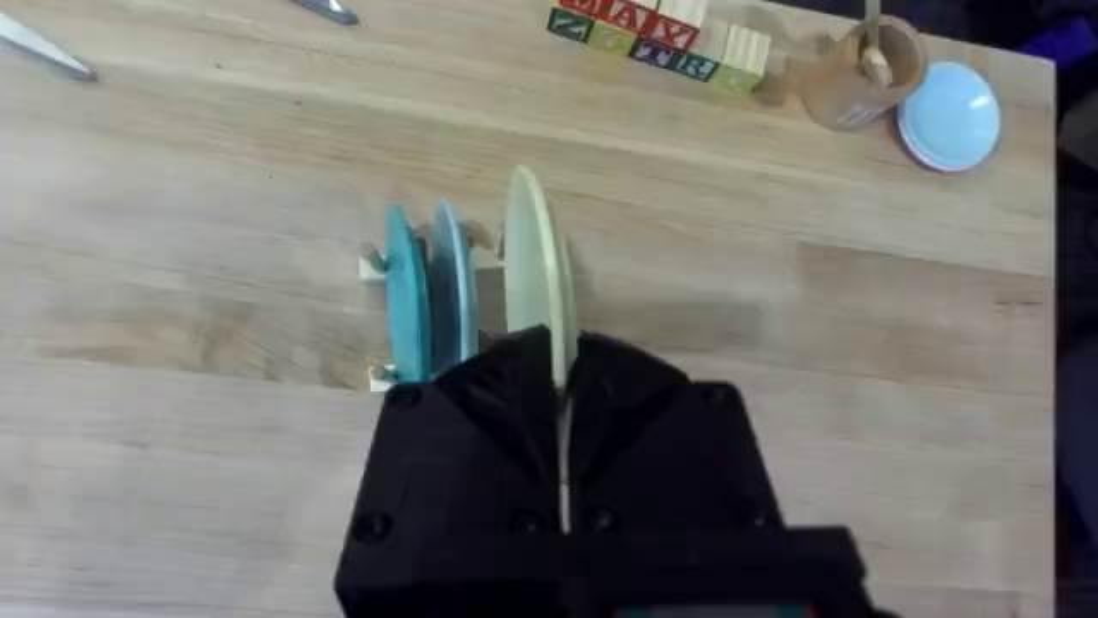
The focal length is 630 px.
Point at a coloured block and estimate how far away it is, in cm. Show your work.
Position in the image: (611, 40)
Endpoints: (590, 32), (633, 46)
Size in pixels = √((633 - 590)² + (46 - 32)²) = 45 px
Physical size ≈ 3.0 cm
Distance from the camera = focal length · physical size / size in pixels = 630 · 3.0 / 45 = 42.0 cm
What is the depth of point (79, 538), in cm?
35.5
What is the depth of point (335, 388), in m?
0.39
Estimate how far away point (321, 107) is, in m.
0.41
